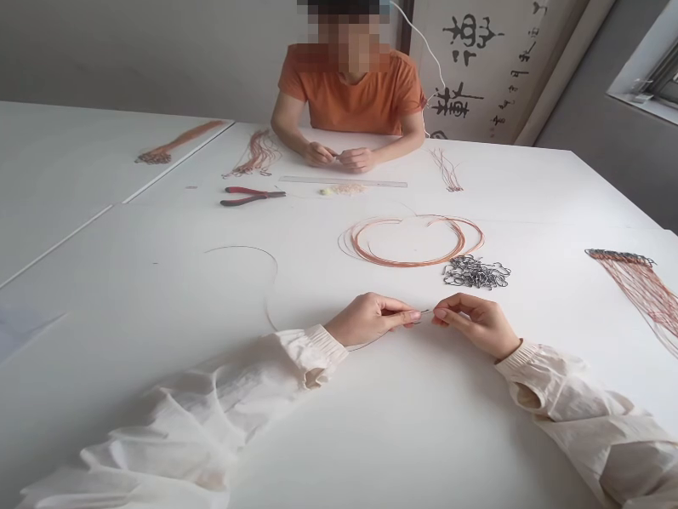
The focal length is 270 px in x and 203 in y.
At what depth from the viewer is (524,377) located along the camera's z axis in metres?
0.26

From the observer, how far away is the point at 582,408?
0.22 meters

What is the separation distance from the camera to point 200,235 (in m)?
0.57

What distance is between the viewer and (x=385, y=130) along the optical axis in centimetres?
90.5

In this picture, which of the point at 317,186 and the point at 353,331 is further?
the point at 317,186

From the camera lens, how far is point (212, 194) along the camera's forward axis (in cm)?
68.3

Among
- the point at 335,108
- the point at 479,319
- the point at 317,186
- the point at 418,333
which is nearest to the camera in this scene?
the point at 479,319

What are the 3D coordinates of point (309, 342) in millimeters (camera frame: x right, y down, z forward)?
(-28, 125, 305)

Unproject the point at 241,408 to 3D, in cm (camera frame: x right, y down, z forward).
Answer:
(-8.7, 19.3, 28.3)

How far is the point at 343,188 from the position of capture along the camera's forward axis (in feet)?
2.21

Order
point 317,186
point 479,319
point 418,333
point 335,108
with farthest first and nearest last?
1. point 335,108
2. point 317,186
3. point 418,333
4. point 479,319

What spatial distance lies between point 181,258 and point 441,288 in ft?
1.42

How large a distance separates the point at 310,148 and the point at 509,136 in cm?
149.5

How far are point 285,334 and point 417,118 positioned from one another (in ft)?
2.87

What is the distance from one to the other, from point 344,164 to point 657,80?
1276 mm

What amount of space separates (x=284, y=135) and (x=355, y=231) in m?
0.53

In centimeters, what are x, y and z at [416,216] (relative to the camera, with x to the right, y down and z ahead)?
(16.8, -10.9, 56.3)

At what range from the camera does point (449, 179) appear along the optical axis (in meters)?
0.70

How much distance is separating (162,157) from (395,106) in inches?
24.99

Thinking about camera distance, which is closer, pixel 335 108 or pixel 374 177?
pixel 374 177

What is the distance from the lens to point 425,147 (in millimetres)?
853

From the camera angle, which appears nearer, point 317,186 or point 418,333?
point 418,333

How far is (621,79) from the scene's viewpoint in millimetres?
801
